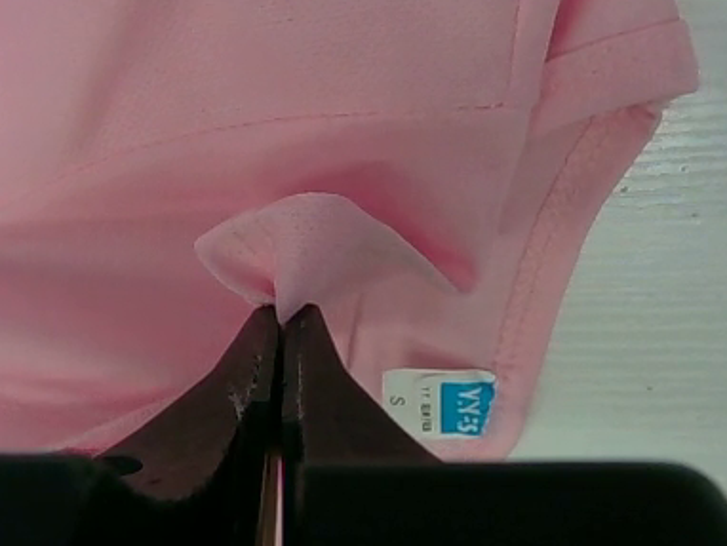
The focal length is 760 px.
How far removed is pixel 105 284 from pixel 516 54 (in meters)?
0.115

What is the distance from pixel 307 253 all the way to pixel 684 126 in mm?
87

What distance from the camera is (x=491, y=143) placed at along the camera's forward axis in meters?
0.160

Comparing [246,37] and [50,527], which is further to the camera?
[246,37]

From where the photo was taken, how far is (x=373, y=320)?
0.188 m

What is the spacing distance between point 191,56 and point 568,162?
0.283ft

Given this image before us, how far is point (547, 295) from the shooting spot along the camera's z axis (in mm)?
187

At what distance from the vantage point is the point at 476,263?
0.180 m

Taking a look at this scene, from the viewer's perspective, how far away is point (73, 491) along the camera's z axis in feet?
0.109

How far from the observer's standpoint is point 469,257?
17.9 cm

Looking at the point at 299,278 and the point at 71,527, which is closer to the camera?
the point at 71,527

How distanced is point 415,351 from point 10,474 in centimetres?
16.5

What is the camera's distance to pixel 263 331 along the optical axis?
0.127m

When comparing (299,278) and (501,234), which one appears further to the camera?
(501,234)

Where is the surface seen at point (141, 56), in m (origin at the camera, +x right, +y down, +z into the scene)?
(-0.048, -0.047, 0.159)

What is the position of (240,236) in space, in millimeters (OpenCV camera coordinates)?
(-26, -8, 159)

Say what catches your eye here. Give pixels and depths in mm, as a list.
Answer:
- small label (442, 404): 203 mm

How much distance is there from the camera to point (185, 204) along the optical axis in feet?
0.572
